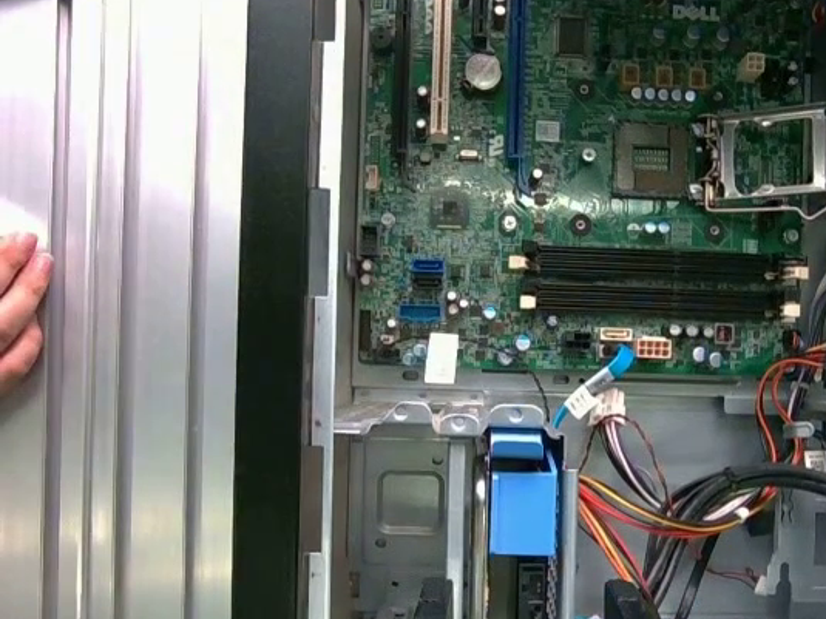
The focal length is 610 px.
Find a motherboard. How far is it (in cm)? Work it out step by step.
Pixel: (544, 224)
Endpoints: (362, 179), (787, 183)
Span in the image = √((787 - 362)² + (183 - 179)²) = 425 px
Actual span ≈ 23.7 cm
Distance = focal length · actual span / span in the image = 610 · 23.7 / 425 = 34.0 cm
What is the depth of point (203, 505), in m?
0.350
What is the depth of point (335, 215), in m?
0.184
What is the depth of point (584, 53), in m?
0.338
